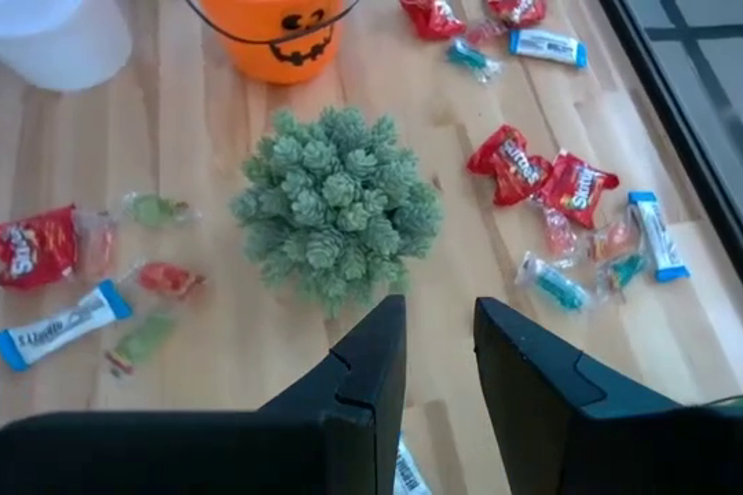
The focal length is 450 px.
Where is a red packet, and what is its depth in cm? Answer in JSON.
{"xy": [574, 186], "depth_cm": 44.0}
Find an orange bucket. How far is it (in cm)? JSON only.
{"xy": [281, 33], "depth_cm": 38.4}
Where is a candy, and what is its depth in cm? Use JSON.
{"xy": [33, 245], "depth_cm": 36.7}
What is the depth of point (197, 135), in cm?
44.2
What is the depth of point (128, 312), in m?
0.364
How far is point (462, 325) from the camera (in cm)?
39.5
